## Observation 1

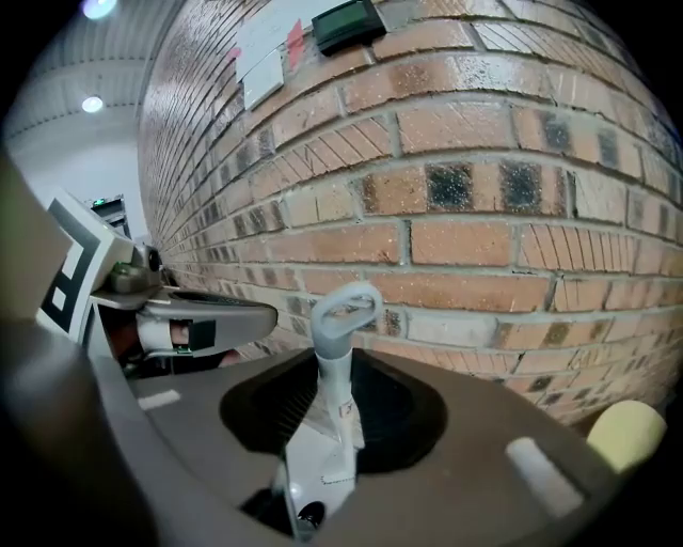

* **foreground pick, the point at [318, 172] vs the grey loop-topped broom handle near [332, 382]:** the grey loop-topped broom handle near [332, 382]
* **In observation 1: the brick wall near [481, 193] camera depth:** 11.9 cm
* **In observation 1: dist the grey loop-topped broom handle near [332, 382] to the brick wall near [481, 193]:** 20.9 cm
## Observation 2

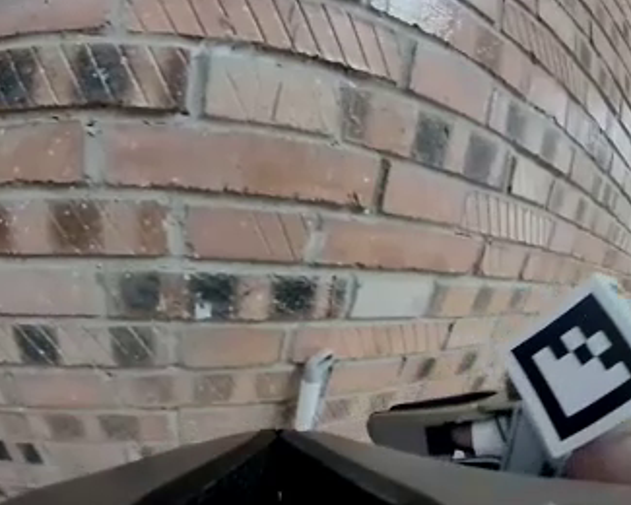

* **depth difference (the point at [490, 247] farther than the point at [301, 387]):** 6.6 cm
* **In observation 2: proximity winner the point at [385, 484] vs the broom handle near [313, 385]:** the point at [385, 484]
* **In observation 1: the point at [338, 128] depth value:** 15.5 cm
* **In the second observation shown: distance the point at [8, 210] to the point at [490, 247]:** 52.8 cm
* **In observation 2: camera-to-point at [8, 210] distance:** 16.2 cm
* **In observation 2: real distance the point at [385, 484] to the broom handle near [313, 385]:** 27.0 cm
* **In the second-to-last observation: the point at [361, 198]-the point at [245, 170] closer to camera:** the point at [361, 198]
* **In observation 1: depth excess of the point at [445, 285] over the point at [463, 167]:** 5.2 cm
